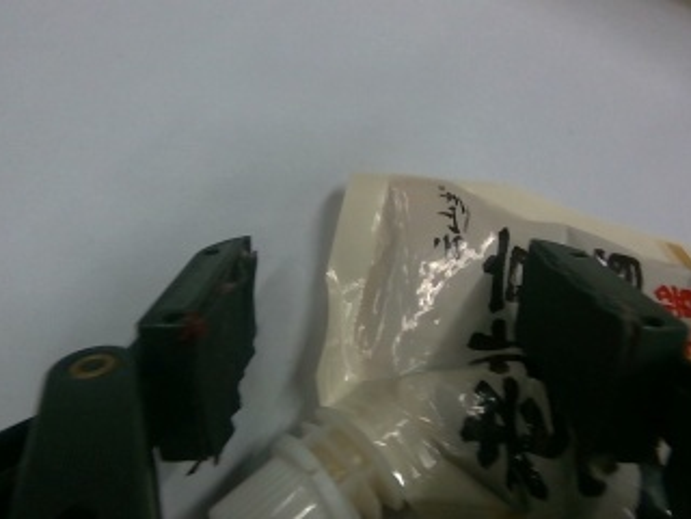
Is the camera more than 0.03 metres away from the surface at [631, 396]?
yes
Distance to the surface at [44, 137] exceeds distance to the surface at [456, 496] by how much? [m] Number only.
0.04
How far off is the surface at [363, 241] from whoever took this picture? [m] Number only.
0.10
For this image, determine the depth of the surface at [590, 351]. [m] Number only.
0.07
